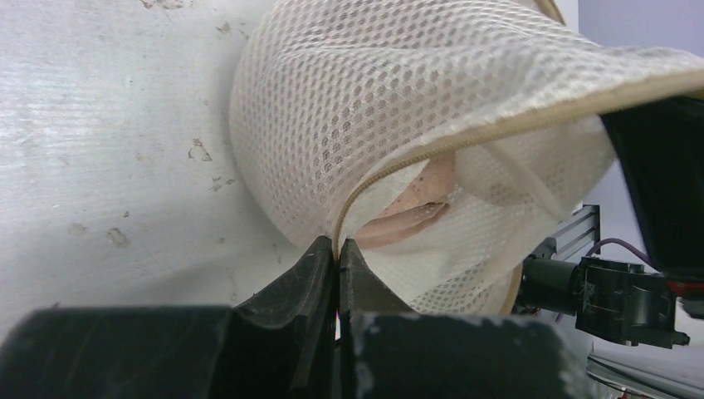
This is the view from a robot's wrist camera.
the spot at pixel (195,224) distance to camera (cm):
20
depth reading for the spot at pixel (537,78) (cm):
11
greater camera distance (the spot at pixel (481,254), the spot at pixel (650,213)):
spot at pixel (481,254)
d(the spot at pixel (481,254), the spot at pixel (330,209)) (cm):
12
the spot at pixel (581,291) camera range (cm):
39
